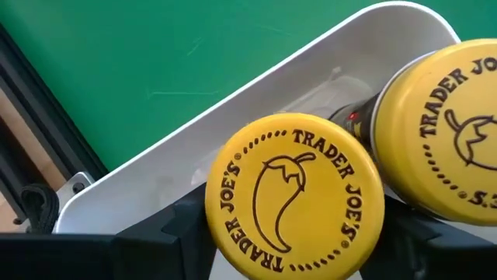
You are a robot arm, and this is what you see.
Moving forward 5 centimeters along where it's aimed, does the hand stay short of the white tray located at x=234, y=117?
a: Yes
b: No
b: No

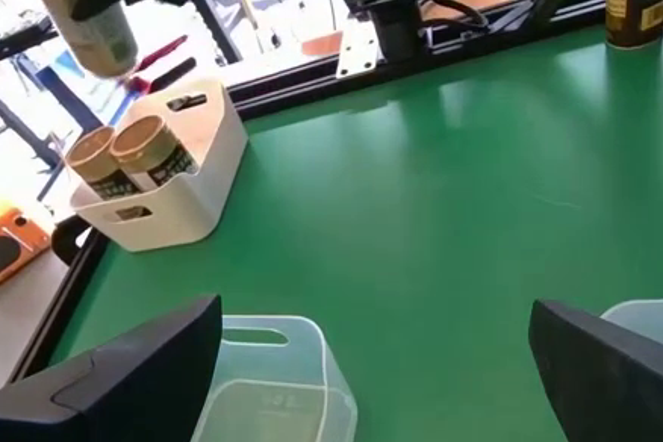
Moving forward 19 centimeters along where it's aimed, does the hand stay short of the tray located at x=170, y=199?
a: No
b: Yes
b: Yes

